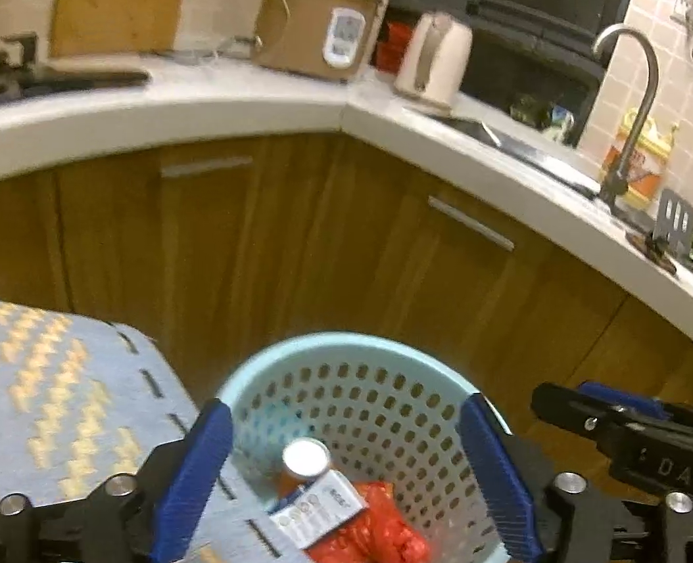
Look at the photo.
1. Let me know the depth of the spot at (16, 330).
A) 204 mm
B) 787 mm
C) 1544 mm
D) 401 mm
A
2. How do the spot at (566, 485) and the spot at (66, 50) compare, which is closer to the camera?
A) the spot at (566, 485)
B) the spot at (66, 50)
A
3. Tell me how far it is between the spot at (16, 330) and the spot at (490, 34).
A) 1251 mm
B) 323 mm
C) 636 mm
A
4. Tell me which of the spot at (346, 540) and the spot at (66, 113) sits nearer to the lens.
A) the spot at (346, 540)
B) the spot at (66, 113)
B
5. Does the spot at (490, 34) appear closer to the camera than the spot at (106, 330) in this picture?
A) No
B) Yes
A
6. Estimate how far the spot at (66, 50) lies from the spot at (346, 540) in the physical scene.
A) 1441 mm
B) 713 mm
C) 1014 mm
C
